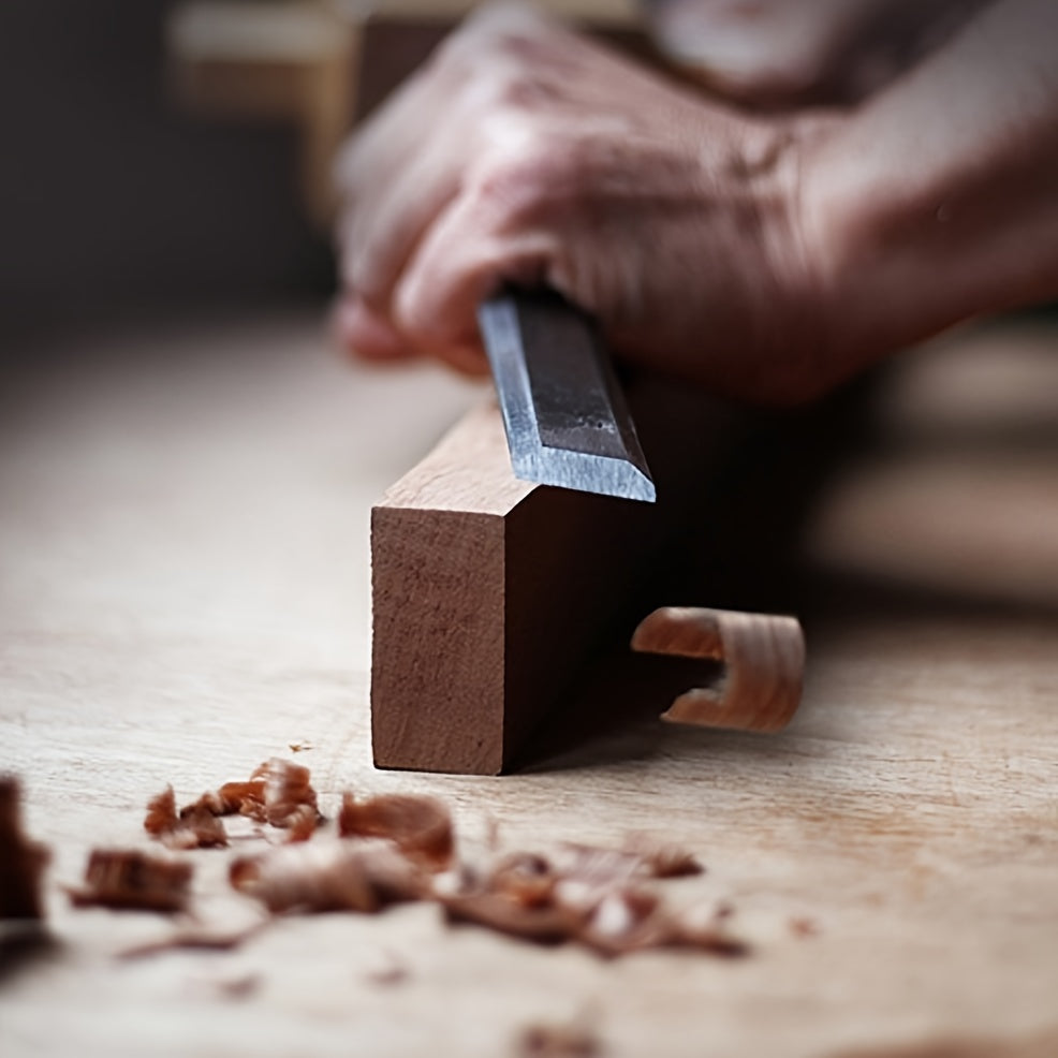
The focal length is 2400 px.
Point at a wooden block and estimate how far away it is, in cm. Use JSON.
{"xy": [513, 584], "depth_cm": 42.0}
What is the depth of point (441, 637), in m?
0.42
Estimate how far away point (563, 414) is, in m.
0.44
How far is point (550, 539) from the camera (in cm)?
43.9
